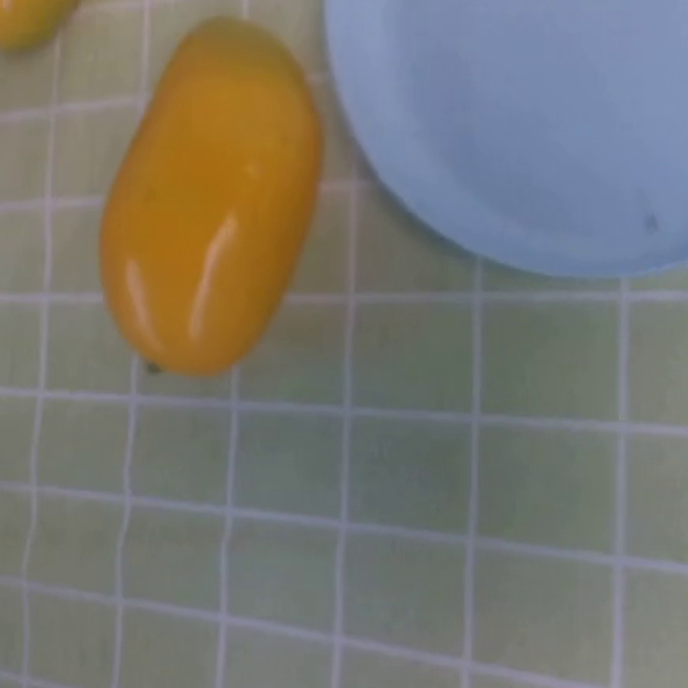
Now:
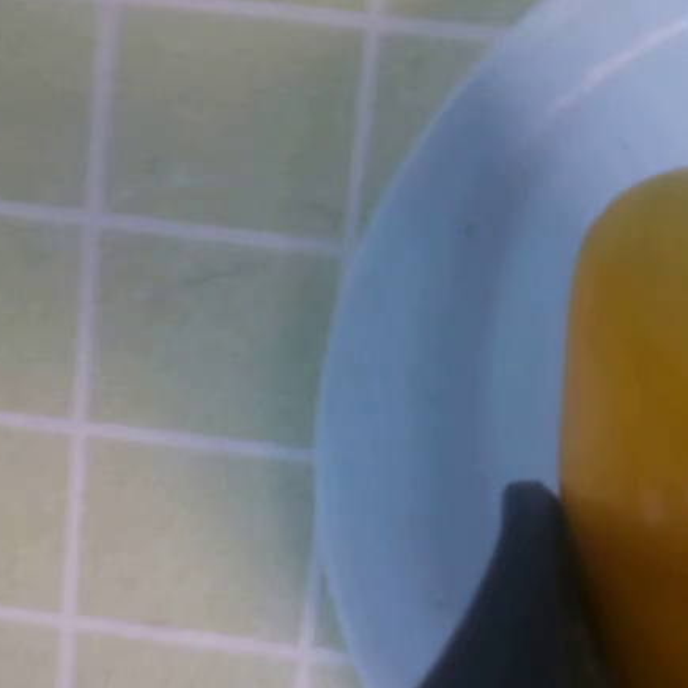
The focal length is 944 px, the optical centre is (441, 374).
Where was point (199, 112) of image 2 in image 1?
out of view
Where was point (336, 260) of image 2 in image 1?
out of view
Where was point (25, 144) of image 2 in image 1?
out of view
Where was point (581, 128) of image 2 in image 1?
out of view
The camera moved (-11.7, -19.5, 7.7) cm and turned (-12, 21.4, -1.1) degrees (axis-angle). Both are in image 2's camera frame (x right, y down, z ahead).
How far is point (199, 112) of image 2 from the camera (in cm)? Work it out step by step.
Same point in image 1: out of view, so can't triangulate
Estimated depth ≈ 17.4 cm
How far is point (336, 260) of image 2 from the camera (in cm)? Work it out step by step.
Same point in image 1: out of view, so can't triangulate
Estimated depth ≈ 17.7 cm
